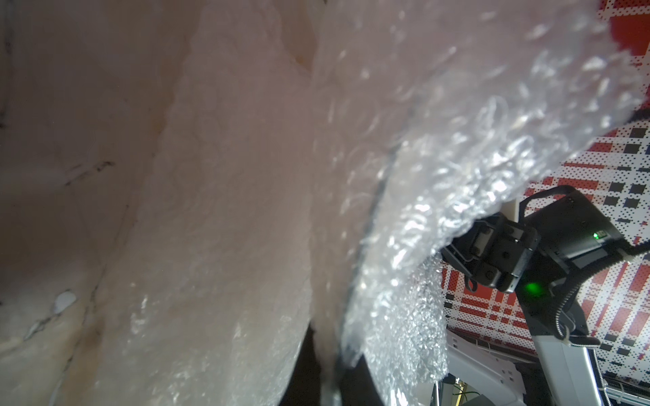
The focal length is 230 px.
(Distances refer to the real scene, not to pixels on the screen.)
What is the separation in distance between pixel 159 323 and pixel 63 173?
0.076m

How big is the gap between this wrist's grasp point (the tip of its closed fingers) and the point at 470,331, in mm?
833

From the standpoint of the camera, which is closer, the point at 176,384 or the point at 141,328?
the point at 141,328

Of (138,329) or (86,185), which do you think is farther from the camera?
(138,329)

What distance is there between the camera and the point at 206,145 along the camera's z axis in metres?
0.123

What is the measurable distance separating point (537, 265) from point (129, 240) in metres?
0.365

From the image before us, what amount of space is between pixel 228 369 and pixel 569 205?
1.194 feet

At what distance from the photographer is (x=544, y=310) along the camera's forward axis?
260 mm

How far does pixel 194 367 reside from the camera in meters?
0.139

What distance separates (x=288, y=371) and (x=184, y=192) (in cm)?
25.1

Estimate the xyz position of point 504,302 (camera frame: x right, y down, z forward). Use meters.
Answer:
(0.510, 0.274, 0.658)

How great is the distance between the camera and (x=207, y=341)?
0.476 feet

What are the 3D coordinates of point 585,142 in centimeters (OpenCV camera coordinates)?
(6.0, -1.3, 5.3)

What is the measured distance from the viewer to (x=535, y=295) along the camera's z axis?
26.5 cm

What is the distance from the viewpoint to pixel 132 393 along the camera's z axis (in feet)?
0.349

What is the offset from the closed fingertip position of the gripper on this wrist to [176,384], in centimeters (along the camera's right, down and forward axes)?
(-8.5, 4.7, 3.3)

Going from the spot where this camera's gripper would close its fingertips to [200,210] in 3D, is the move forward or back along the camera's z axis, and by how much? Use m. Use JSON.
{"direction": "forward", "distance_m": 0.031}

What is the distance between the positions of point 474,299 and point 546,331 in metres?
0.462

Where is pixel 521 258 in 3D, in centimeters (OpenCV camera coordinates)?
(18.4, 5.2, 21.7)

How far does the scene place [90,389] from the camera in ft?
0.298

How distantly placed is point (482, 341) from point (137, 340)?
35.70 inches

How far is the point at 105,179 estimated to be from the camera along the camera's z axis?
85 mm

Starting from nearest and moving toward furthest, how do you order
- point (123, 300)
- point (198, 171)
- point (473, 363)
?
point (123, 300)
point (198, 171)
point (473, 363)

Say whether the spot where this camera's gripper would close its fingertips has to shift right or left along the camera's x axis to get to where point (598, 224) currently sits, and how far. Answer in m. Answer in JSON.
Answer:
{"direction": "right", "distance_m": 0.272}

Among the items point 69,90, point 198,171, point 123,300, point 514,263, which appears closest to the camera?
point 69,90

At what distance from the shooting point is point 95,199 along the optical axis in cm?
8.3

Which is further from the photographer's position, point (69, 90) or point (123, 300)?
point (123, 300)
